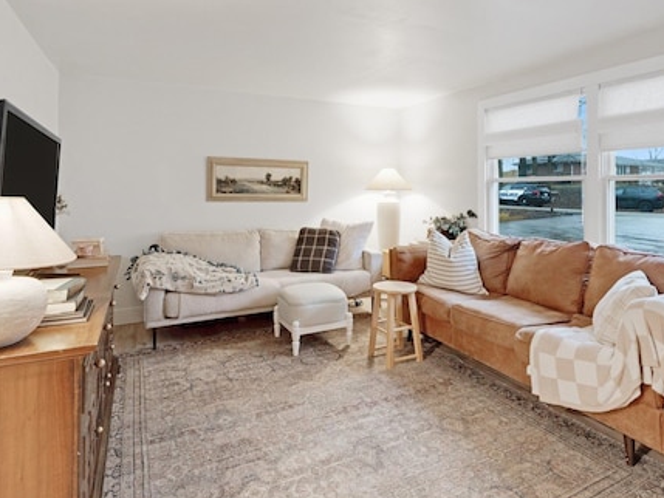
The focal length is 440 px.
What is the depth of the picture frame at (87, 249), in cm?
313.3
